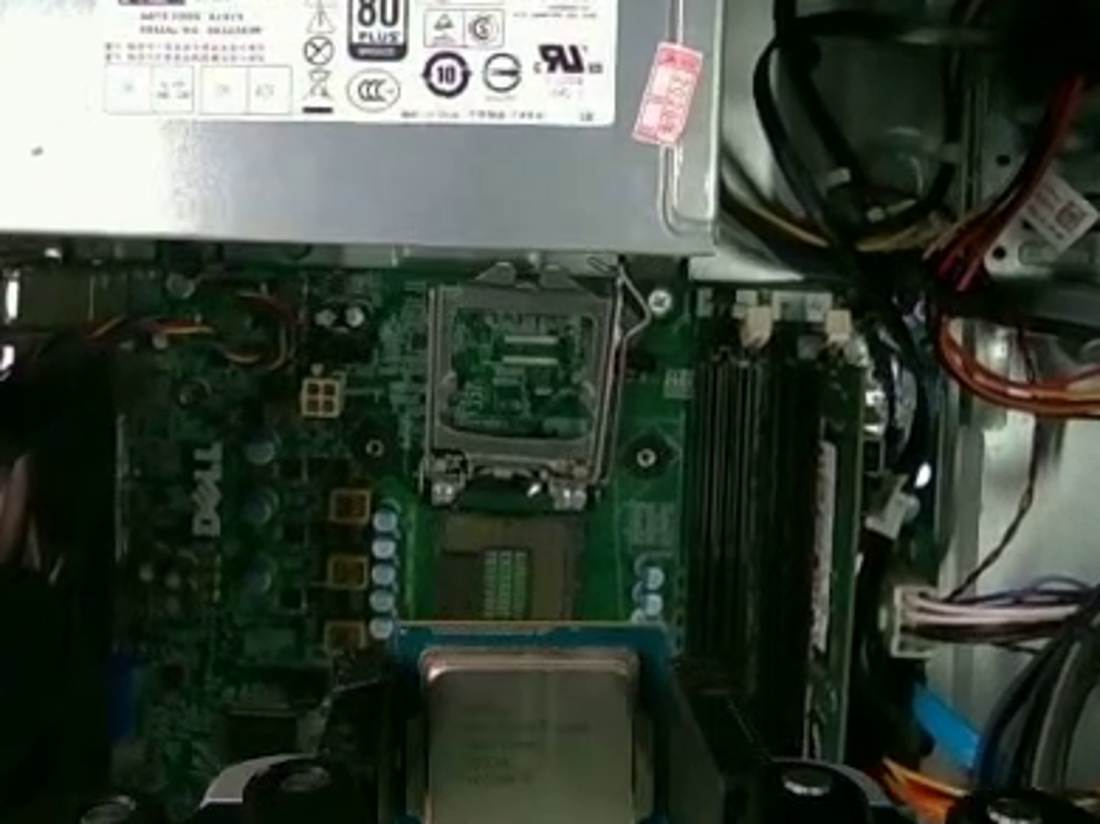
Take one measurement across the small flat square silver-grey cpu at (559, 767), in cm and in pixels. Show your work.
Real span ~ 2.9 cm
Edges: (427, 767), (636, 767)
Apparent span = 636 - 427 = 209 px
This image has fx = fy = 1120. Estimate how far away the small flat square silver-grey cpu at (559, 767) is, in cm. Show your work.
Distance from the camera = focal length * real span / apparent span = 1120 * 2.9 / 209 = 15.5 cm
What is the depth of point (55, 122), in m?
0.17
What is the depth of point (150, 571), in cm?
31.2
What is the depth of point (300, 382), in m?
0.31
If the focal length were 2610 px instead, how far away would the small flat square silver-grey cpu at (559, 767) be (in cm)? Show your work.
Distance from the camera = focal length * real span / apparent span = 2610 * 2.9 / 209 = 36.2 cm
